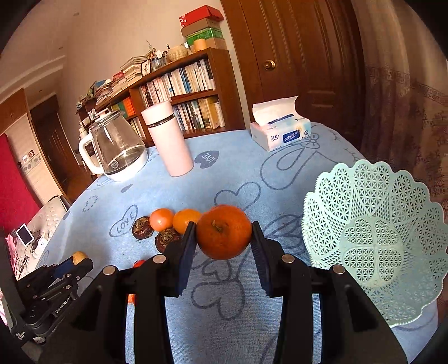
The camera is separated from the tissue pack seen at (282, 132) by thirty-four centimetres.
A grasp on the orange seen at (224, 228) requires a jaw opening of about four centimetres.
